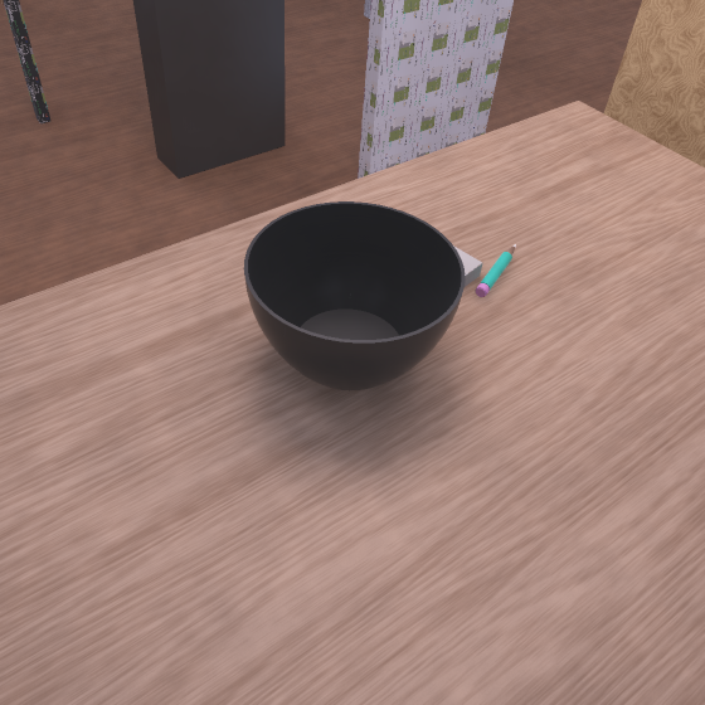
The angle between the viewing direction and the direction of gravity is 44 degrees.
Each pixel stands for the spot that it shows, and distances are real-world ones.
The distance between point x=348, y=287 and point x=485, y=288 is 128 mm.
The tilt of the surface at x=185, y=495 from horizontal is 0 degrees.
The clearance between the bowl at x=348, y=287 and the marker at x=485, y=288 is 74 mm.
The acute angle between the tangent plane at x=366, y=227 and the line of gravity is 9 degrees.
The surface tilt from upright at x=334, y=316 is 89 degrees.
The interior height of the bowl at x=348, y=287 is 88 mm.
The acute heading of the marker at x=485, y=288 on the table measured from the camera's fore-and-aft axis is 27 degrees.
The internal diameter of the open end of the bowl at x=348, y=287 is 161 mm.
